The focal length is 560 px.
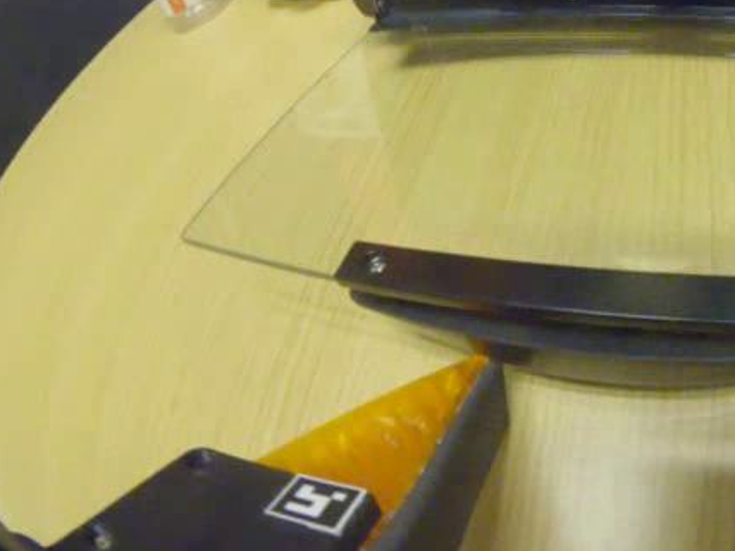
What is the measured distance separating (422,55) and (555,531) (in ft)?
0.832

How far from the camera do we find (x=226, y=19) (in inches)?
16.08

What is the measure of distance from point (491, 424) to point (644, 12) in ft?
0.655

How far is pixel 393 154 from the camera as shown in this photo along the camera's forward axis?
0.233m

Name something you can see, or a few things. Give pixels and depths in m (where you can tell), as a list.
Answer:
- dark handle bar (618, 297): 0.118 m
- round wooden table (95, 297)

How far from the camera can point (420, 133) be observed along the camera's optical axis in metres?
0.234

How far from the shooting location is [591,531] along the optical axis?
0.411 ft

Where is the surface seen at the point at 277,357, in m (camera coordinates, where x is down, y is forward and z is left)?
(0.034, 0.200, 0.035)

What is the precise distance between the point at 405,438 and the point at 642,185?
0.127 m

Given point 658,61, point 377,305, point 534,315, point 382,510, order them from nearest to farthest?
point 382,510
point 534,315
point 377,305
point 658,61

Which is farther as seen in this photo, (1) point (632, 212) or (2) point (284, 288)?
(2) point (284, 288)

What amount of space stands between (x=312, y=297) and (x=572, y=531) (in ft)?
0.410

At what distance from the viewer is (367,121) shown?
25.4cm

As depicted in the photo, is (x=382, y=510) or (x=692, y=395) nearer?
(x=382, y=510)

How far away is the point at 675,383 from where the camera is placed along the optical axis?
0.428 ft

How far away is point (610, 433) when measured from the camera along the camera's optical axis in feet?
0.447

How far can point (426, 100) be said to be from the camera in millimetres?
247

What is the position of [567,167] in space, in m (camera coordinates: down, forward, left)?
(-0.045, 0.189, -0.073)
